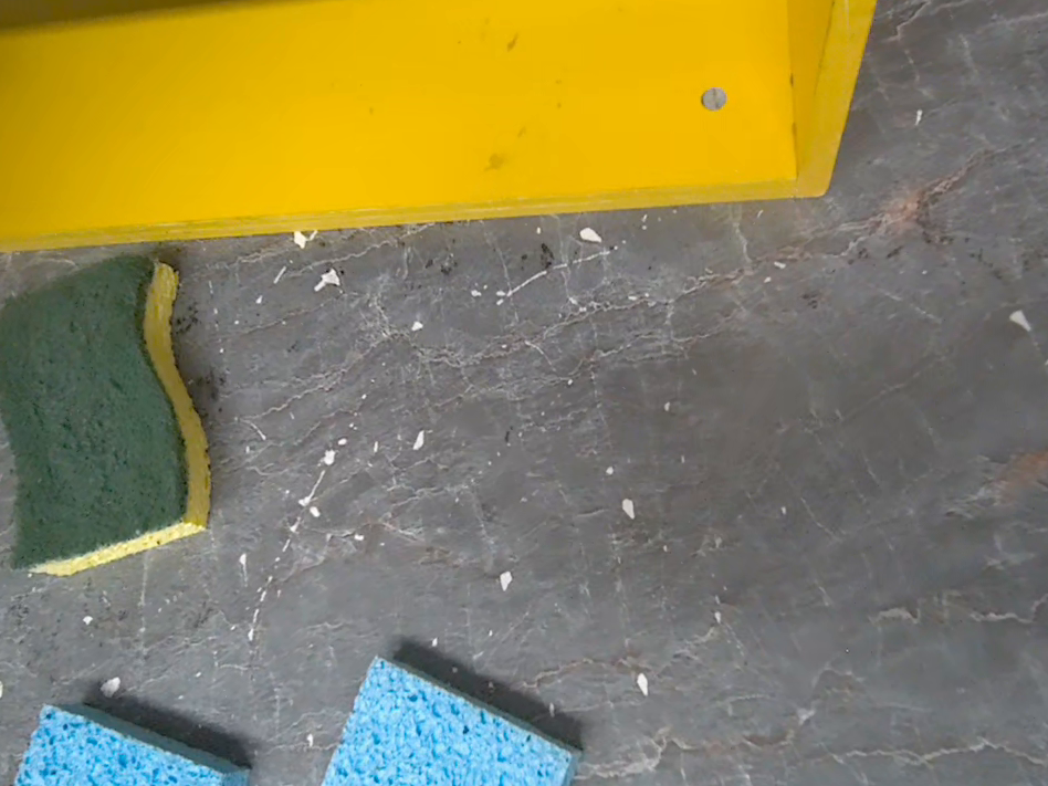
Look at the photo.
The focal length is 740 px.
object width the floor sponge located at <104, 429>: 7.4 cm
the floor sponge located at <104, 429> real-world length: 11.5 cm
